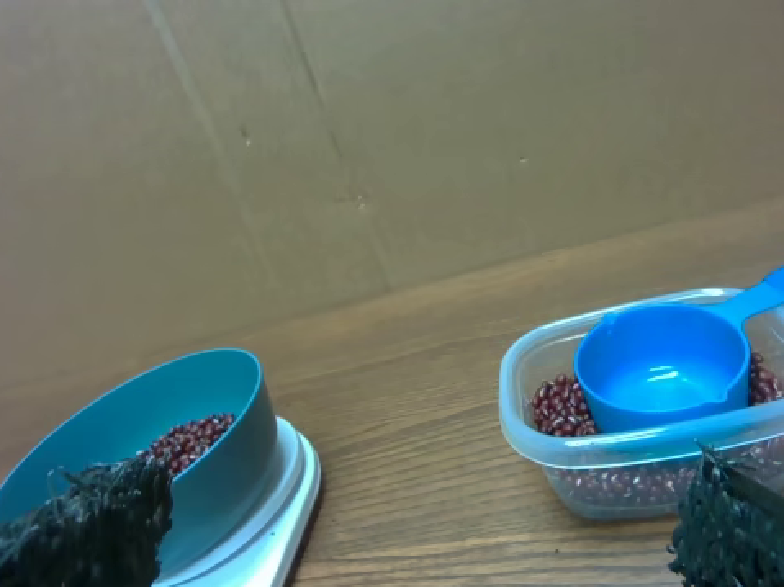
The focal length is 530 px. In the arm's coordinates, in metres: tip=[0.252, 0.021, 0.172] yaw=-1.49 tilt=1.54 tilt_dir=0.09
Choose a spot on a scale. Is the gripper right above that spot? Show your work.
Scale: pixel (249, 561)
Spot straight below the gripper: below the picture
Offset right in the picture ≈ -0.166 m
Offset up in the picture ≈ 0.137 m
Picture right, in the arm's axes = (cos(yaw), sin(yaw)) = (cos(-1.49), sin(-1.49)) = (0.081, -0.997)
Picture up, in the arm's axes = (-sin(yaw), cos(yaw)) = (0.997, 0.081)
Move = offset right · picture right + offset up · picture up = -0.166 · (0.081, -0.997) + 0.137 · (0.997, 0.081) = (0.123, 0.177) m
New position = tip + move = (0.252, 0.021) + (0.123, 0.177) = (0.375, 0.198) m
Distance to move = √(0.123² + 0.177²) = 0.216 m
Lined up (within 0.02 m)? 0.216 ≥ 0.02, so no
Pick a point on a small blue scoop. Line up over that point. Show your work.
Small blue scoop: pixel (663, 352)
Spot straight below the gripper: below the picture
Offset right in the picture ≈ 0.101 m
Offset up in the picture ≈ 0.202 m
Picture right, in the arm's axes = (cos(yaw), sin(yaw)) = (cos(-1.49), sin(-1.49)) = (0.081, -0.997)
Picture up, in the arm's axes = (-sin(yaw), cos(yaw)) = (0.997, 0.081)
Move = offset right · picture right + offset up · picture up = 0.101 · (0.081, -0.997) + 0.202 · (0.997, 0.081) = (0.210, -0.084) m
New position = tip + move = (0.252, 0.021) + (0.210, -0.084) = (0.462, -0.063) m
Distance to move = √(0.210² + (-0.084)²) = 0.226 m
Already lined up (within 0.02 m)? 0.226 ≥ 0.02, so no
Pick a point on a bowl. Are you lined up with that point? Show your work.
Bowl: pixel (210, 383)
Spot straight below the gripper: below the picture
Offset right in the picture ≈ -0.213 m
Offset up in the picture ≈ 0.257 m
Picture right, in the arm's axes = (cos(yaw), sin(yaw)) = (cos(-1.49), sin(-1.49)) = (0.081, -0.997)
Picture up, in the arm's axes = (-sin(yaw), cos(yaw)) = (0.997, 0.081)
Move = offset right · picture right + offset up · picture up = -0.213 · (0.081, -0.997) + 0.257 · (0.997, 0.081) = (0.239, 0.233) m
New position = tip + move = (0.252, 0.021) + (0.239, 0.233) = (0.491, 0.254) m
Distance to move = √(0.239² + 0.233²) = 0.334 m
Lined up (within 0.02 m)? 0.334 ≥ 0.02, so no
